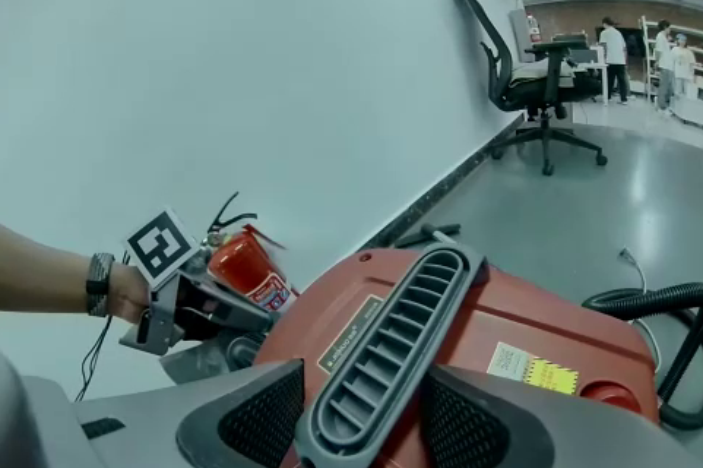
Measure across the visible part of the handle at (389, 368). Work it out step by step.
True size ~ 3.4 cm
Edge pixels: (350, 347), (419, 384)
Size in the image = sqrt((419 - 350)**2 + (384 - 347)**2) = 78 px
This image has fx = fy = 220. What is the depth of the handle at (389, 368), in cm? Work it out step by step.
Distance from the camera = focal length * true size / size in the image = 220 * 3.4 / 78 = 9.6 cm
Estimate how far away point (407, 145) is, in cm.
81.7
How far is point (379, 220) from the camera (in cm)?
84.4
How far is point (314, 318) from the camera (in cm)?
14.7
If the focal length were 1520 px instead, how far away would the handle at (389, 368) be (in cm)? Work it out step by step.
Distance from the camera = focal length * true size / size in the image = 1520 * 3.4 / 78 = 66.3 cm
